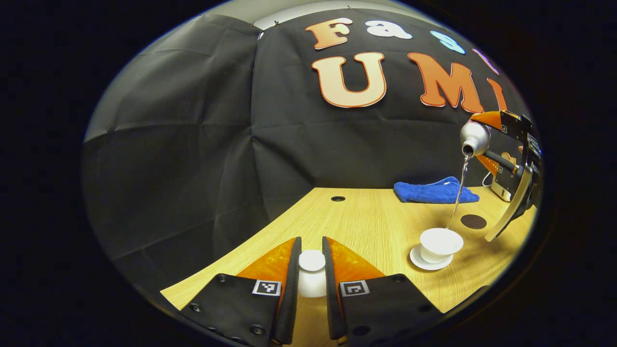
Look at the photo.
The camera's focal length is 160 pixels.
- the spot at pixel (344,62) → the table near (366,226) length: 735 millimeters
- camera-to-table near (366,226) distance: 365 millimeters
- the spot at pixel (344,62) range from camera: 499 millimeters
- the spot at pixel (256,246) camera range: 284 millimeters
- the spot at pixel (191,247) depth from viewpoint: 347 millimeters
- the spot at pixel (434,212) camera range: 357 millimeters
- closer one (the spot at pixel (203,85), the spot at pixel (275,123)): the spot at pixel (203,85)
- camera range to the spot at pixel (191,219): 371 millimeters
